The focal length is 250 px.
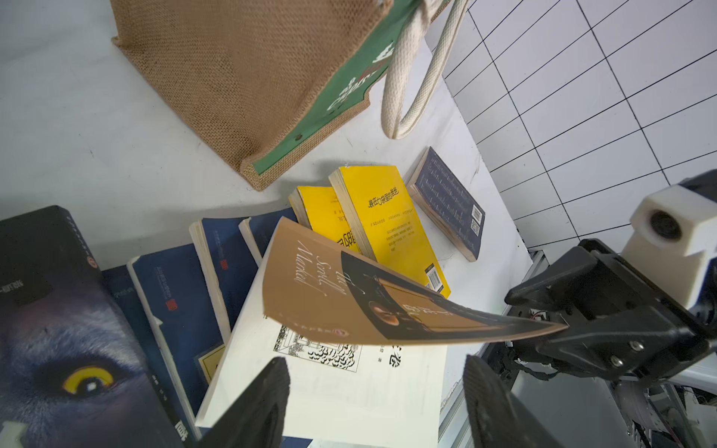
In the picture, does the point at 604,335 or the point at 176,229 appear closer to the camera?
the point at 604,335

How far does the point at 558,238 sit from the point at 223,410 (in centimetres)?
74.0

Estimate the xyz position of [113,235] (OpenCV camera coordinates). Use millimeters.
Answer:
(-208, 8, 203)

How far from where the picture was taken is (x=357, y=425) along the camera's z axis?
20.4 cm

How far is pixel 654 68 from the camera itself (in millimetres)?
450

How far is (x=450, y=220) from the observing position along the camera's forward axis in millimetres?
455

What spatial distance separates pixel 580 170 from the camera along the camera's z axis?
1.848 ft

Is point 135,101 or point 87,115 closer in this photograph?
point 87,115

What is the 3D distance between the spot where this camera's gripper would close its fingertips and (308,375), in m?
0.124

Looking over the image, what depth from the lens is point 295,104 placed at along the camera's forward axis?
0.576 feet

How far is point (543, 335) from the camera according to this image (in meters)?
0.182

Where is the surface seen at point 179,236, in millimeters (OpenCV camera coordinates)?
(-174, 10, 229)

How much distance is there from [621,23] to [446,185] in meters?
0.421

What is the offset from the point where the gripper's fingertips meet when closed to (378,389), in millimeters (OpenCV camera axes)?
(6, 85, 126)

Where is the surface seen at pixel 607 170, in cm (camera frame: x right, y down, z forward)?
(49.9, -10.8, 53.3)

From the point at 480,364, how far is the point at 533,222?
0.697 meters

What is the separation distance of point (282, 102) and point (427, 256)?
280 mm

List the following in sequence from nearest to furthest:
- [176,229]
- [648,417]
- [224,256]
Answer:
[224,256], [176,229], [648,417]

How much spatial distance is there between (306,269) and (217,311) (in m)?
0.079

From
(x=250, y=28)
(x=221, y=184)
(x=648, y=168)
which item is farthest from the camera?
(x=648, y=168)

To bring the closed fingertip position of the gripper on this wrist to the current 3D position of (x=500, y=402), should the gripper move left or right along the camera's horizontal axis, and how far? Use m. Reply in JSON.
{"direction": "right", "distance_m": 0.036}

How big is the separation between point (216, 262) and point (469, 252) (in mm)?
399

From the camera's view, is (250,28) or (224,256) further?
(224,256)

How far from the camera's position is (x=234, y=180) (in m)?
0.271

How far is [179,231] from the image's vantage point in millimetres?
229

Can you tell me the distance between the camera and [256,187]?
10.92 inches

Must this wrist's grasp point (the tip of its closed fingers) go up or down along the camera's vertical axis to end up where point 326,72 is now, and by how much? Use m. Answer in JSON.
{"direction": "up", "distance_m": 0.130}
